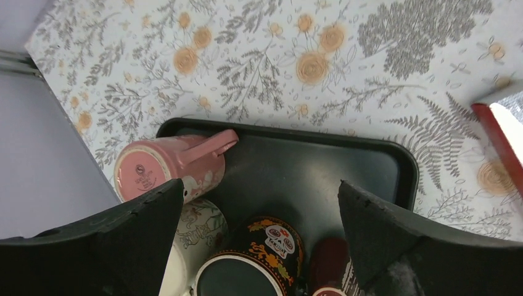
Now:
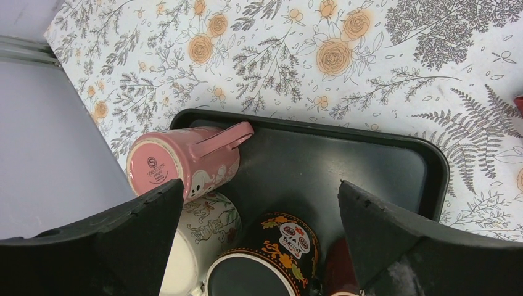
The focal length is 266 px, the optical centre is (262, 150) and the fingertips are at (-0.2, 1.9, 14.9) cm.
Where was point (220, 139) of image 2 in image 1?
[207, 146]
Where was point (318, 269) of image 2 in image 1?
[303, 268]
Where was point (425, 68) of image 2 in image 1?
[394, 78]
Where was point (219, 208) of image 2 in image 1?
[206, 214]
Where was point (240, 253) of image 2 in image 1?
[228, 254]
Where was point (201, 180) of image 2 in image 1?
[189, 186]
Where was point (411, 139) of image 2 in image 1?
[385, 143]
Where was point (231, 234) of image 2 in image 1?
[218, 238]
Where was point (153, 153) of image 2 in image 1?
[141, 160]
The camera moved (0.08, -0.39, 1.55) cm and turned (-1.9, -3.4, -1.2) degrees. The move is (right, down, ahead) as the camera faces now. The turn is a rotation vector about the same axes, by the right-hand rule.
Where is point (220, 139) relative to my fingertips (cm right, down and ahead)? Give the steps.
In image 1: (207, 146)
Lens distortion: small
Corrected for the turn = (207, 146) rotated by (1.9, 3.4, 1.2) degrees = (223, 136)
Disparity in x = 223 - 220 = 3 px, too small to triangulate
Depth by eye: about 29.8 cm
Right of the camera = (x - centre x) * depth / focal length = (220 - 262) * 29.8 / 266 = -4.7 cm
Down from the camera = (y - centre y) * depth / focal length = (139 - 150) * 29.8 / 266 = -1.2 cm
From the fingertips = (right, down, depth) - fingertips = (-4.7, -1.2, 29.8) - (-0.2, 1.9, 14.9) = (-4.5, -3.1, 14.9) cm
Would the fingertips close on that exact spot? no
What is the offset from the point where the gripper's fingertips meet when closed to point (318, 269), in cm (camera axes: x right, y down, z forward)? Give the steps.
In image 1: (303, 268)
Lens distortion: small
Corrected for the turn = (303, 268) rotated by (1.9, 3.4, 1.2) degrees = (316, 260)
Disparity in y = 260 - 269 = -9 px, too small to triangulate
Depth by eye: about 33.2 cm
Right of the camera = (x - centre x) * depth / focal length = (318 - 262) * 33.2 / 266 = 7.0 cm
Down from the camera = (y - centre y) * depth / focal length = (269 - 150) * 33.2 / 266 = 14.9 cm
From the fingertips = (right, down, depth) - fingertips = (7.0, 14.9, 33.2) - (-0.2, 1.9, 14.9) = (7.2, 13.0, 18.3) cm
Would the fingertips close on that exact spot? no
